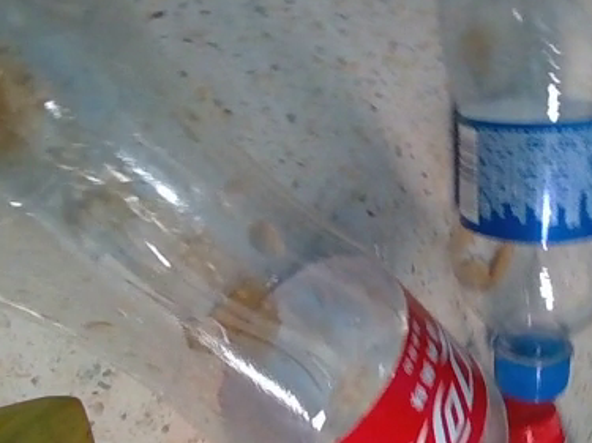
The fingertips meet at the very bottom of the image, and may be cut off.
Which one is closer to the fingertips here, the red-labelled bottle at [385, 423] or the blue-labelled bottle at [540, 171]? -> red-labelled bottle
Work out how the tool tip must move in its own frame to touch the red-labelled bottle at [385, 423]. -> left 0.2 cm, down 3.8 cm, forward 3.8 cm
